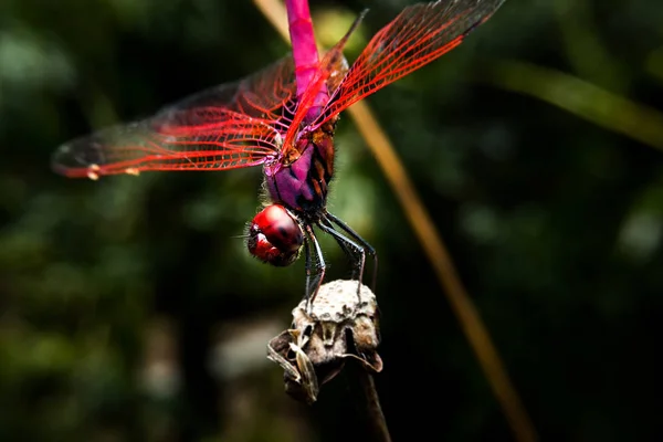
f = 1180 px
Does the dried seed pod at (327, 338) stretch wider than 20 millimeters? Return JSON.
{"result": false}

